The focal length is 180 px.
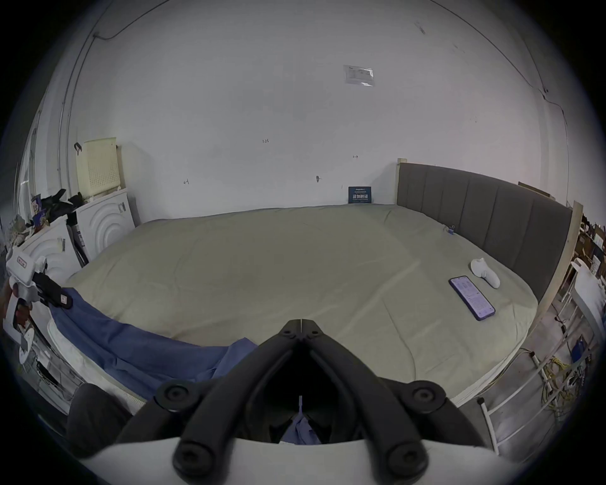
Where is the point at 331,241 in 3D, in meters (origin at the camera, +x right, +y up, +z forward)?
(0.105, 0.004, 0.659)

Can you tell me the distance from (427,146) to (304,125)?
97.9 cm

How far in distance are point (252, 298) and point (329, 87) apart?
1.30m

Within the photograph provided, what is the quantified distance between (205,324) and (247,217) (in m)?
0.78

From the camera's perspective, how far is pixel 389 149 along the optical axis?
108.4 centimetres

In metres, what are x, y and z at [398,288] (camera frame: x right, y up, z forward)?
(0.239, -0.115, 0.401)

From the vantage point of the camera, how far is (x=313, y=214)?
1000mm

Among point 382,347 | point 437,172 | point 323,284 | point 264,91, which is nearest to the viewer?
point 382,347

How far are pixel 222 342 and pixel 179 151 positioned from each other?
4.464ft

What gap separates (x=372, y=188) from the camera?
1.21 metres

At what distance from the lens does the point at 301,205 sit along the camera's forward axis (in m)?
1.24

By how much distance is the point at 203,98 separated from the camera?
866 millimetres

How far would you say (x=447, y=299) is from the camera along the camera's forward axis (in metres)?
0.34

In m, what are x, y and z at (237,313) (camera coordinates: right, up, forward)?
(-0.144, -0.155, 0.360)

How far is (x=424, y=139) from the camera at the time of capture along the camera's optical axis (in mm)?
1043

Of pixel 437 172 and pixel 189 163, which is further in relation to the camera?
pixel 189 163

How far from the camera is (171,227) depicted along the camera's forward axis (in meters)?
0.95

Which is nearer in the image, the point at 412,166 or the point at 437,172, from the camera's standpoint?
the point at 437,172

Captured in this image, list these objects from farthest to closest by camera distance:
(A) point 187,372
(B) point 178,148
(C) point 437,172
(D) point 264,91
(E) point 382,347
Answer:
(B) point 178,148 > (D) point 264,91 > (C) point 437,172 > (E) point 382,347 > (A) point 187,372

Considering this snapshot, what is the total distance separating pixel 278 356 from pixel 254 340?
277 millimetres

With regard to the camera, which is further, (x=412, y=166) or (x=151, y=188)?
(x=151, y=188)

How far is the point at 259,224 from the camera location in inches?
35.33

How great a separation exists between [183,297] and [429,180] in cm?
116.8
